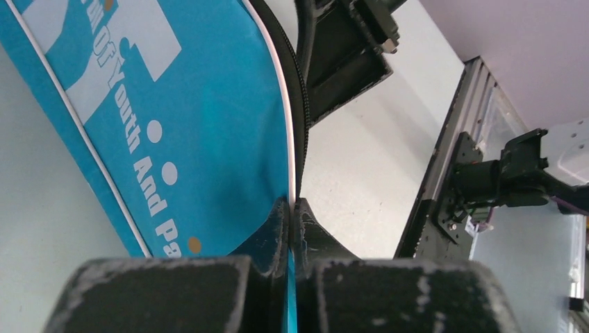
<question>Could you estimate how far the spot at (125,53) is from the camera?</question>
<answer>17.0 cm, roughly.</answer>
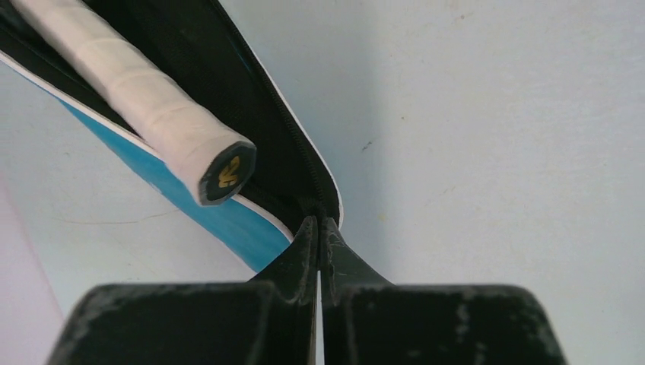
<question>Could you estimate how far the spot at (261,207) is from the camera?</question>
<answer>14.0 cm, roughly.</answer>
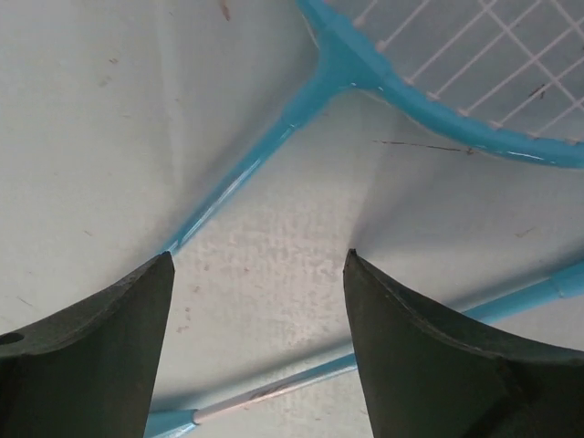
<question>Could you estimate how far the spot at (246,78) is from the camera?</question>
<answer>12.8 cm, roughly.</answer>
